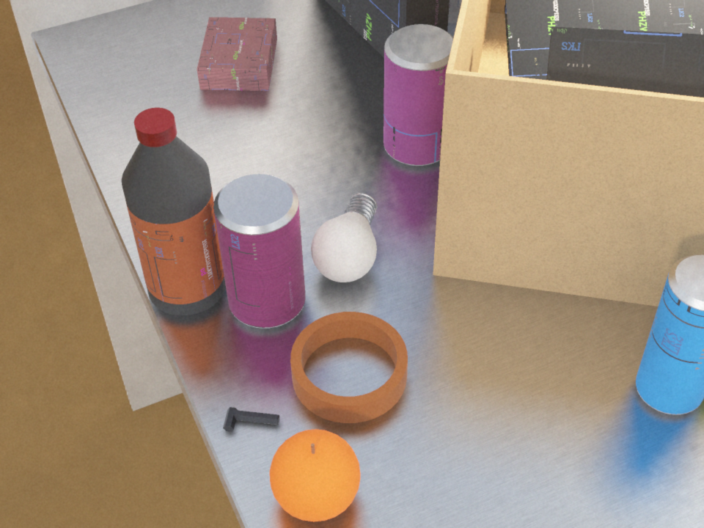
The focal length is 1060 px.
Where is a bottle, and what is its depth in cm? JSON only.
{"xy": [173, 218], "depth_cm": 81.6}
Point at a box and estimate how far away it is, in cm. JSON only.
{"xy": [237, 54], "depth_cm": 109.9}
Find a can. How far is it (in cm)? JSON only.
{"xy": [261, 249], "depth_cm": 81.5}
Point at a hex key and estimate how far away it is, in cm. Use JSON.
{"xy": [248, 417], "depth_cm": 82.5}
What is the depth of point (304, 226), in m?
0.971
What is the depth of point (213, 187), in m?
1.007
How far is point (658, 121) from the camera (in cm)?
76.0
